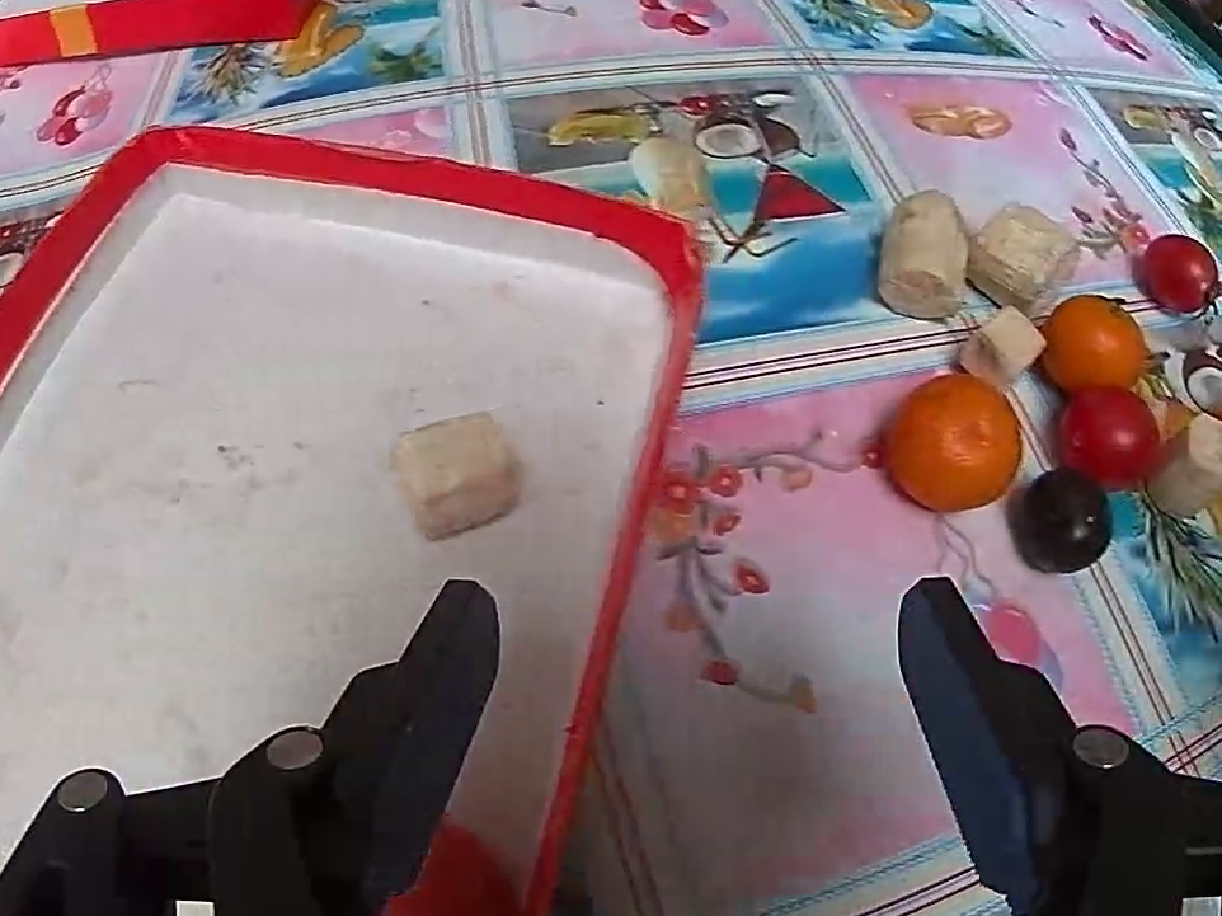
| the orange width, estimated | 0.04 metres |
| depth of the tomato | 0.11 metres |
